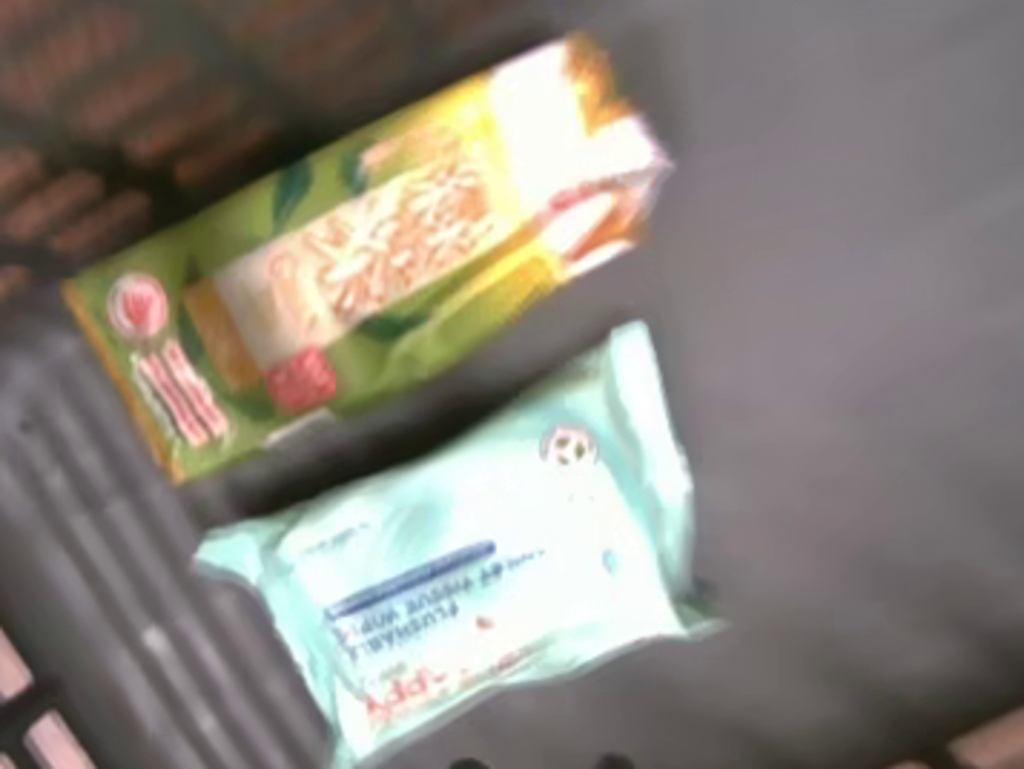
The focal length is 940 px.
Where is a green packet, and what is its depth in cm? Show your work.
Location: (483, 569)
Endpoints: (297, 660), (687, 465)
Apparent size = sqrt((687 - 297)**2 + (660 - 465)**2) = 436 px
True size ~ 11.9 cm
Depth = focal length * true size / apparent size = 940 * 11.9 / 436 = 25.7 cm
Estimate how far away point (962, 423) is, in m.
0.260
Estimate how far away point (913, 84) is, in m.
0.242
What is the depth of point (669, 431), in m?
0.259
